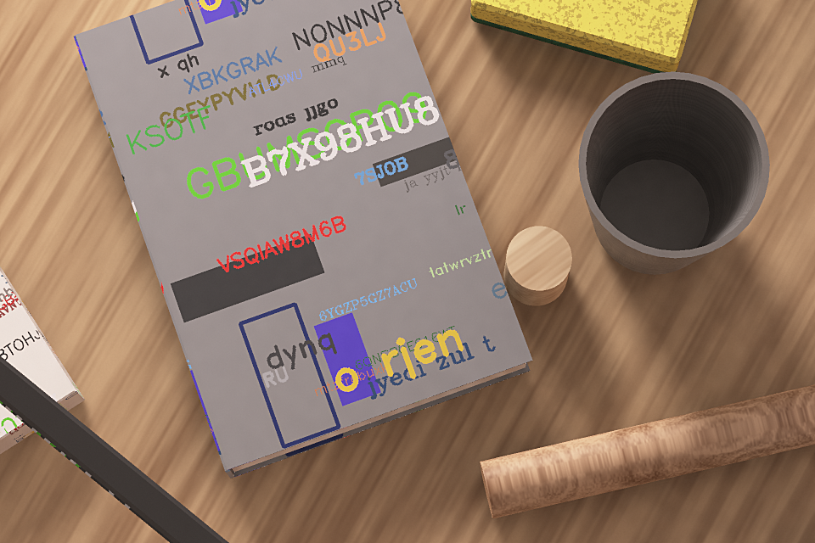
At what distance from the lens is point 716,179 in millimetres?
1123

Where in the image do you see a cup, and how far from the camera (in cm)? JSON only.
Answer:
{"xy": [671, 170], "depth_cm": 114.7}

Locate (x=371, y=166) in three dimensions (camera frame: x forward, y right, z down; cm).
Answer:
(112.0, -1.5, -4.5)

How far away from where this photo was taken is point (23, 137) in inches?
45.54

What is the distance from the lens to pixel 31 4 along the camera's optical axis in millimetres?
1168

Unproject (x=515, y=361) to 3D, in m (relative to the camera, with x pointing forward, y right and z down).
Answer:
(1.104, 0.046, 0.038)

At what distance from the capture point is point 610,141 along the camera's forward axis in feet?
3.600

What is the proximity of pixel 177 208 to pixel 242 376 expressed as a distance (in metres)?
0.078

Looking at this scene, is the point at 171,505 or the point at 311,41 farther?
the point at 311,41

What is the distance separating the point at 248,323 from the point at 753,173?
0.222 metres

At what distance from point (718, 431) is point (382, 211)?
17.1cm

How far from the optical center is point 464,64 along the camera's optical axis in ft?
3.808

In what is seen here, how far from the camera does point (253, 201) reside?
111.8 cm

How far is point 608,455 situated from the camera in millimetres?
1103

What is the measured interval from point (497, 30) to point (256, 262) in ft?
0.511

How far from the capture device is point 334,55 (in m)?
1.129

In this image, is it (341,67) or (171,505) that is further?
(341,67)
